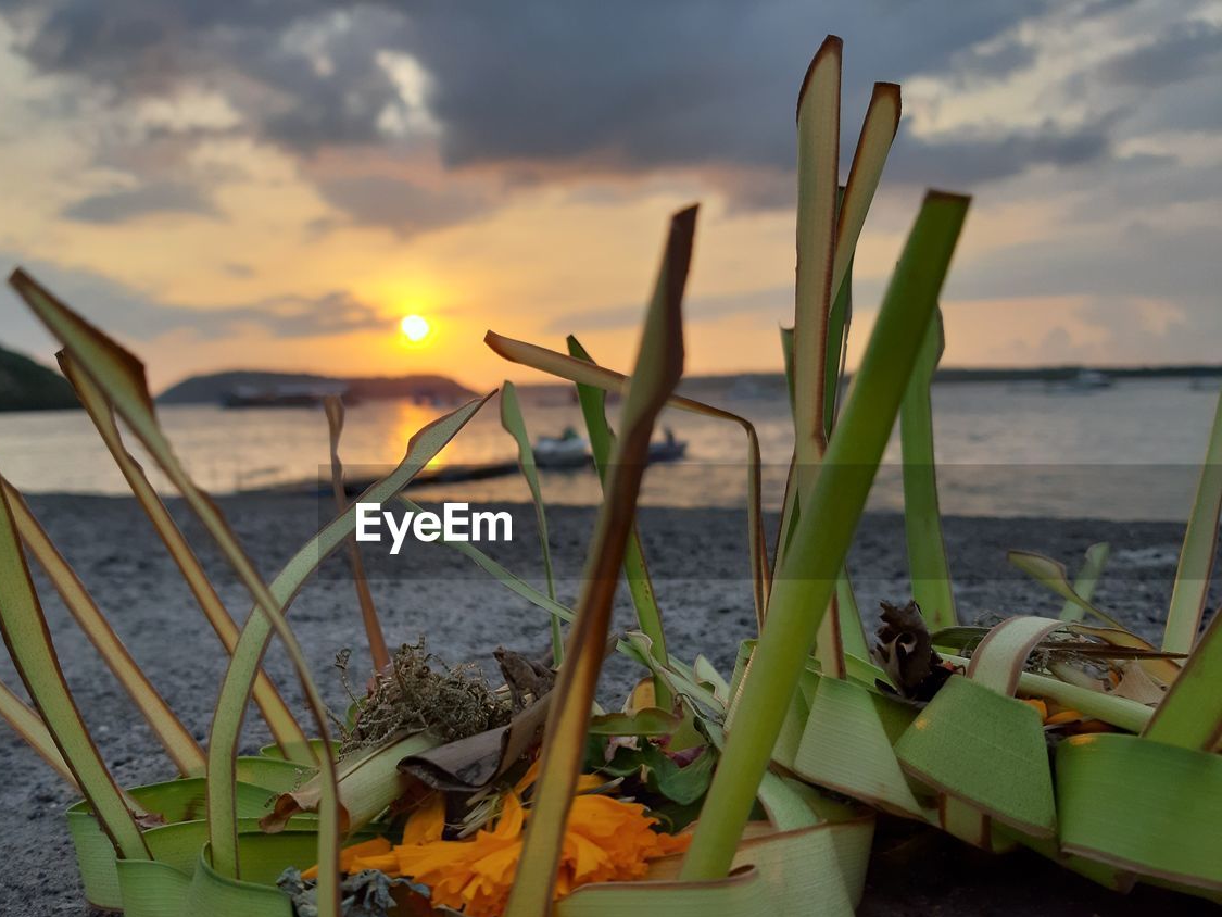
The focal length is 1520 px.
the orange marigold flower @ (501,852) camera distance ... 0.28 m
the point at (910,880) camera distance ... 0.33 m
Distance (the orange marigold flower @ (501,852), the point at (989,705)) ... 0.10 m
